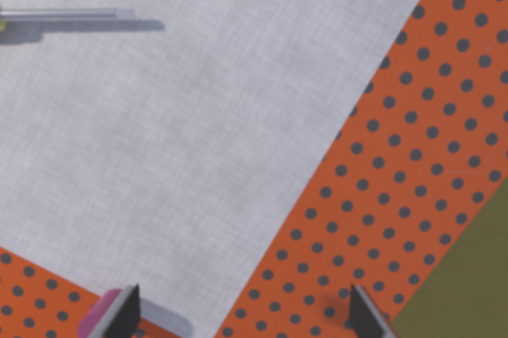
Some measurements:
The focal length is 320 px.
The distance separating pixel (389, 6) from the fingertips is 19 centimetres.
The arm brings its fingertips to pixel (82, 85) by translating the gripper 11 centimetres left, 11 centimetres up and 8 centimetres forward.
